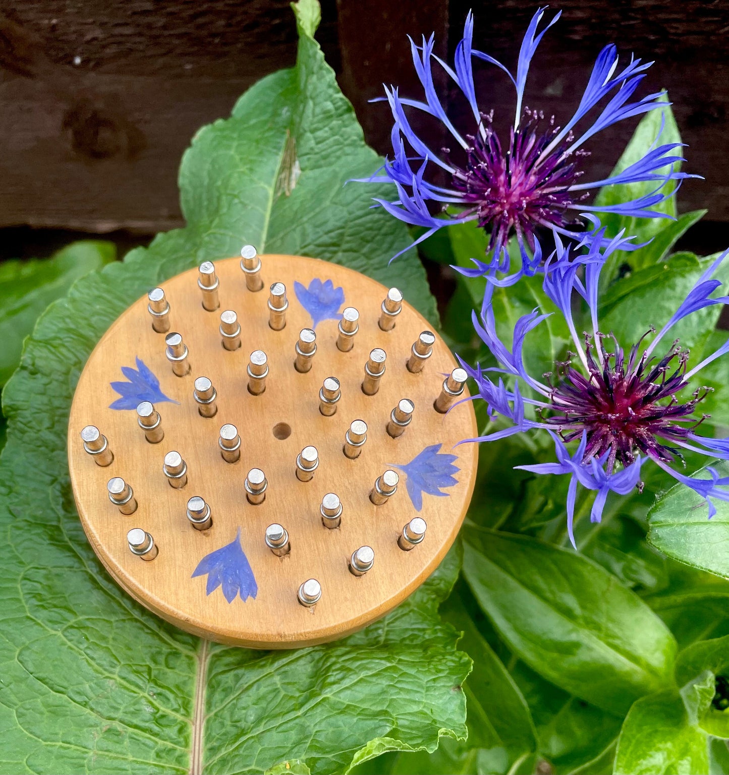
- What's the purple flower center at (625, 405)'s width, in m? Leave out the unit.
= 0.037
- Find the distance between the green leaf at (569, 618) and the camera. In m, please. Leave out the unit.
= 0.286
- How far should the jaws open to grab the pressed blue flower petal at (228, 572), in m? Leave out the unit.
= 0.015
